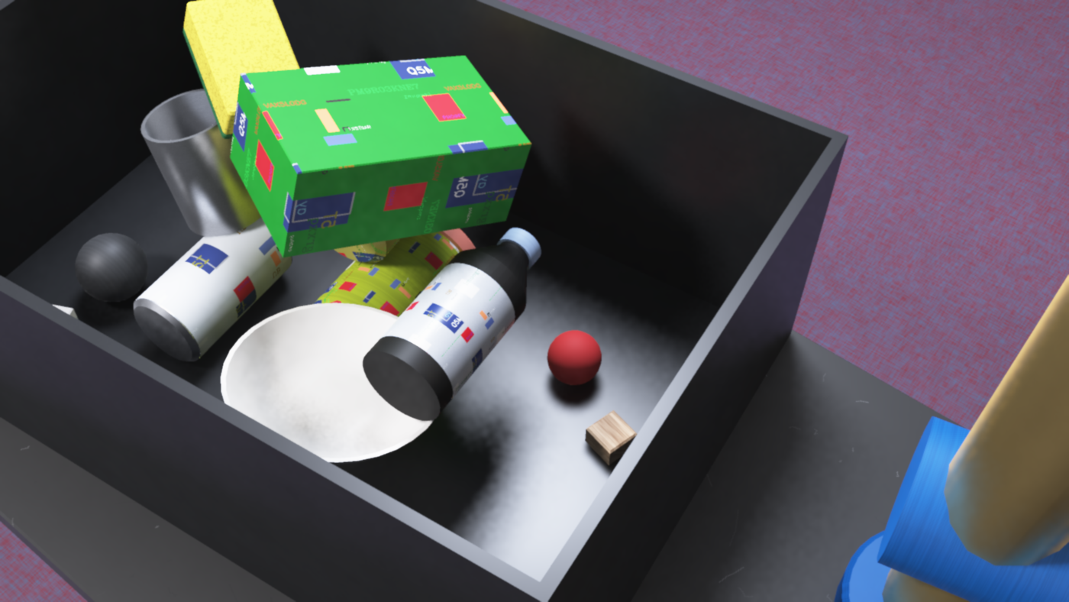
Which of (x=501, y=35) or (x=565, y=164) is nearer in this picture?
(x=501, y=35)

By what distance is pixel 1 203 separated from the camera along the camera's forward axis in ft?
3.138

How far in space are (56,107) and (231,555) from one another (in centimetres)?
40.9

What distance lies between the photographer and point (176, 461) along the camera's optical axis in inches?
29.30

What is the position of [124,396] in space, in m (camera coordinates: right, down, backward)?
(-0.250, 0.058, -0.713)

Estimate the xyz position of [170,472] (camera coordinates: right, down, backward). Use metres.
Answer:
(-0.238, 0.112, -0.768)

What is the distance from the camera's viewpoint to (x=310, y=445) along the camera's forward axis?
79.2 centimetres

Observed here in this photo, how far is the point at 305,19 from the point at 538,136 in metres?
0.238

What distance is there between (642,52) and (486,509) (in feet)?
6.342

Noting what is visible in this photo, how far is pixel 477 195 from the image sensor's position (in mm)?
802

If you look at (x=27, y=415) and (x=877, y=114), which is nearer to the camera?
(x=27, y=415)

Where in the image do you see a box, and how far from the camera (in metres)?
[374, 151], 0.738 metres

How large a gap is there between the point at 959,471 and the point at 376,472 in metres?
0.428

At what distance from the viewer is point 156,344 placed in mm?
939

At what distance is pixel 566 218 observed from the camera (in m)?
1.011

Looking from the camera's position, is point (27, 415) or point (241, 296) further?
point (241, 296)

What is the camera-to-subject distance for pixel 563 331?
3.163ft

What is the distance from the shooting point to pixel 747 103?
819 mm

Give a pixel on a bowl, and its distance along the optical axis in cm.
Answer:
(318,382), 83.7 cm
